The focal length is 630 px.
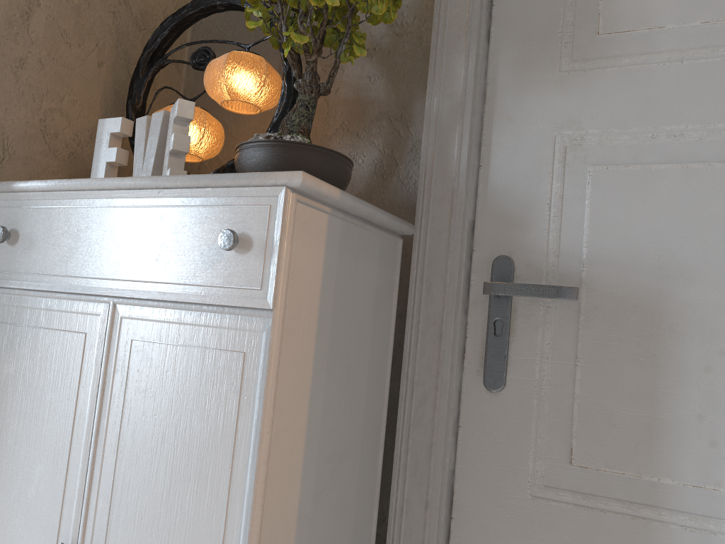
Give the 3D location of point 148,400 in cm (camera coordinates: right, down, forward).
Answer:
(-33, 18, 86)

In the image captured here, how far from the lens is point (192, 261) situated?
85 centimetres

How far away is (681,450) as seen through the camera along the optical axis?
0.92 m

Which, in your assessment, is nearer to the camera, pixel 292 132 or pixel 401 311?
pixel 292 132

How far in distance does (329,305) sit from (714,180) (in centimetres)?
61

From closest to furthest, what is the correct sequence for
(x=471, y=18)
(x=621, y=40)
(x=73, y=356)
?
(x=73, y=356) → (x=621, y=40) → (x=471, y=18)

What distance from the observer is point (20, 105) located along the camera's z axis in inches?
44.7

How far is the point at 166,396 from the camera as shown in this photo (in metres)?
0.84

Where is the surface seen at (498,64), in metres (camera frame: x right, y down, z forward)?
(0.19, -0.37, 1.12)

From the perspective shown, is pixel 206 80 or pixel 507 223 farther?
pixel 206 80

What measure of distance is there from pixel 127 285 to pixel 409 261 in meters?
0.50

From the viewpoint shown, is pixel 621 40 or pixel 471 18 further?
pixel 471 18

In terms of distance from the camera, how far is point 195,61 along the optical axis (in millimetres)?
1239

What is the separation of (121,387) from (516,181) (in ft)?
2.30

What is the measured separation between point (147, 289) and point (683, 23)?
914 mm

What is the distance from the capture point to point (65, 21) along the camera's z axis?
1.21m

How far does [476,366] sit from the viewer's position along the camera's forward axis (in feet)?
3.50

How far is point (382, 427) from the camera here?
3.45ft

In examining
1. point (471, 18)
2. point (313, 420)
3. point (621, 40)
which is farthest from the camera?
point (471, 18)

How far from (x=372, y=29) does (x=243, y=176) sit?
1.99 feet

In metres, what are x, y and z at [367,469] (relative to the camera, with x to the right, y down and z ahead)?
(-0.04, 0.32, 1.01)

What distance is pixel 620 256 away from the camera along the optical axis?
0.99 meters

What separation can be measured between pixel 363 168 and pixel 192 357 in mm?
557
